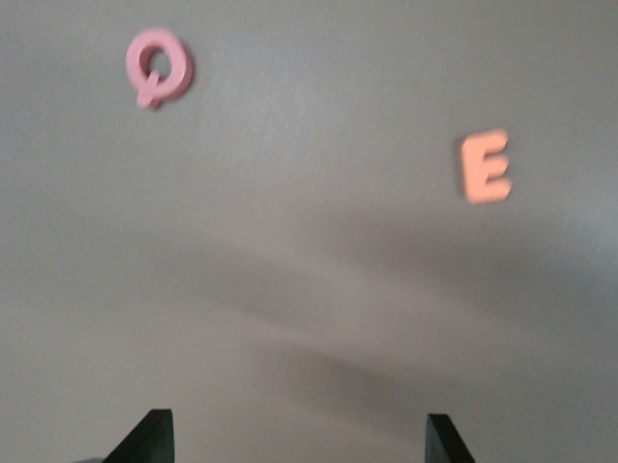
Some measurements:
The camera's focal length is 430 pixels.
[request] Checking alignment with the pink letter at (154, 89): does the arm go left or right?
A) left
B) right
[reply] A
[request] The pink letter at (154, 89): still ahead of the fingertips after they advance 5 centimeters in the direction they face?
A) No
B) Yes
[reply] B
